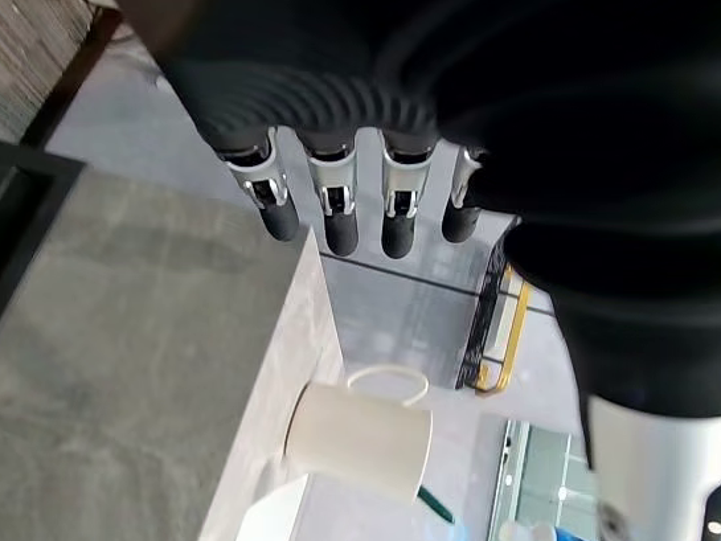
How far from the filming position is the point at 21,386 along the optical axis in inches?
9.45

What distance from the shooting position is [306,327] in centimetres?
33.1

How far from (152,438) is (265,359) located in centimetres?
7.6

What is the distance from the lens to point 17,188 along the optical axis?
0.280 metres

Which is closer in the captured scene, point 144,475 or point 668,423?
point 668,423

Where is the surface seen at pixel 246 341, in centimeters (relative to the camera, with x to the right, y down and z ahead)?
(-7.1, 4.5, 25.5)

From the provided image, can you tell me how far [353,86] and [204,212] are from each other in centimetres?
23.2

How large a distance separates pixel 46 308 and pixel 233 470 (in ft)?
0.493

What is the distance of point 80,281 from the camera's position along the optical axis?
26.2cm

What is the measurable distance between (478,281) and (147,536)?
642 millimetres

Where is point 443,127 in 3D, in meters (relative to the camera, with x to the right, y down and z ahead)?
(0.014, -0.024, 0.071)

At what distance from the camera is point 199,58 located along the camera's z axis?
0.074m

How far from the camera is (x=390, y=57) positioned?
0.065 meters

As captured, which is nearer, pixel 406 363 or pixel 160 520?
pixel 160 520

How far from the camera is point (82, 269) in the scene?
265mm

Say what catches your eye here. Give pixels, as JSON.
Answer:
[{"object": "green brush", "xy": [434, 501]}, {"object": "cup", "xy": [359, 437]}]

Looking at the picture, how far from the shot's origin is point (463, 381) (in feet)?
2.234

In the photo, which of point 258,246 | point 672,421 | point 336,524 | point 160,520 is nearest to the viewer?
point 672,421
